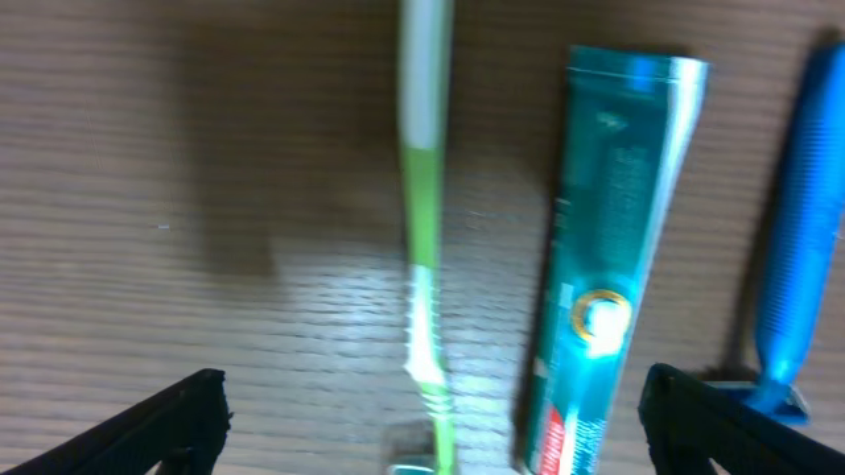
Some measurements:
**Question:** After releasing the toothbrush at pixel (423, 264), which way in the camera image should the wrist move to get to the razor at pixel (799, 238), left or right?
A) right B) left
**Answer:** A)

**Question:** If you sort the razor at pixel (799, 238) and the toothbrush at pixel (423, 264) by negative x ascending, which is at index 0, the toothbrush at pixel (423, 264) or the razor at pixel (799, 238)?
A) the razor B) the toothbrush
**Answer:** A)

